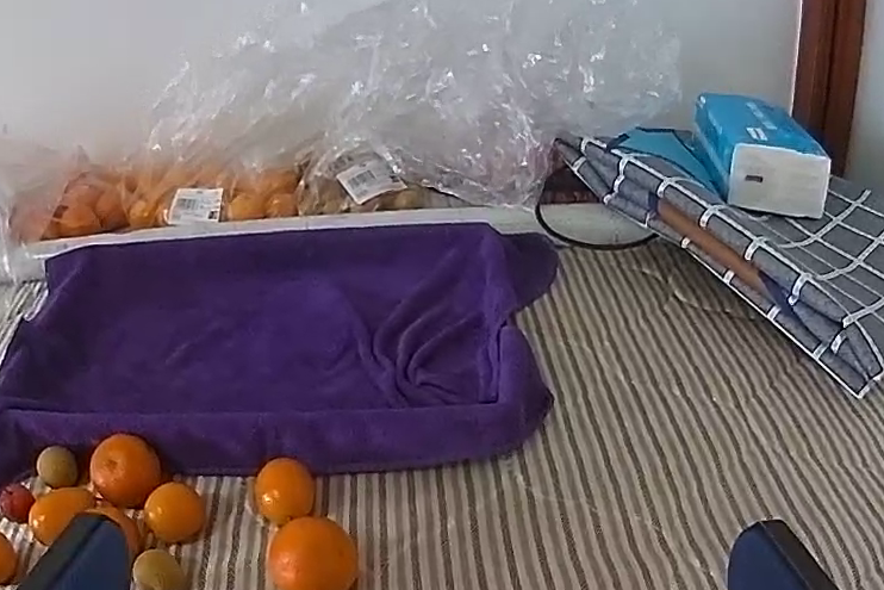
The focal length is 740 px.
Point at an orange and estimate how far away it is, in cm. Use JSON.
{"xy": [310, 556], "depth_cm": 32.3}
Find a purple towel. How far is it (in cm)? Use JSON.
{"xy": [363, 346], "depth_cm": 48.0}
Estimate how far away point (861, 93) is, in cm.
65.2
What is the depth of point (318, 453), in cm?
39.7
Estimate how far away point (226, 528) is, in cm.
37.8
